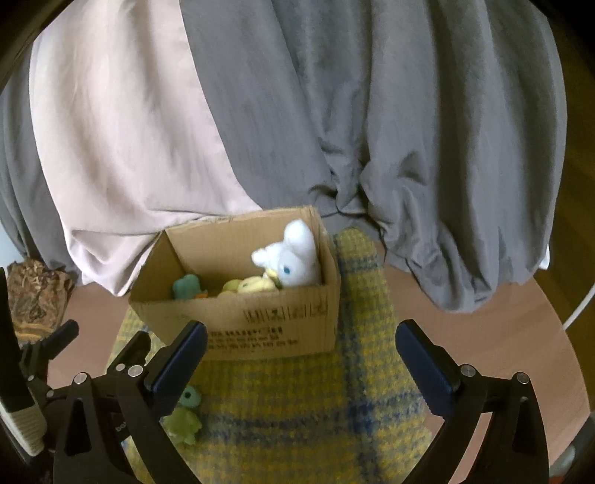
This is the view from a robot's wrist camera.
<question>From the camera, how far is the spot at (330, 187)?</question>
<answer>0.384 metres.</answer>
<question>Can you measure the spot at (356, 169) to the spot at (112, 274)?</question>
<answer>0.542 metres.</answer>
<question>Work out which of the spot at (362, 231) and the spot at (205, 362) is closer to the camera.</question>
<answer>The spot at (205, 362).</answer>
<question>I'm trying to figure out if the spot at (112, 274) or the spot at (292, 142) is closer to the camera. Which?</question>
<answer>The spot at (292, 142).</answer>
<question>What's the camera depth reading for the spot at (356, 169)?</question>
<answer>0.387 metres.</answer>
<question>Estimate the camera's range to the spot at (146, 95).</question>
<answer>0.232 metres.</answer>
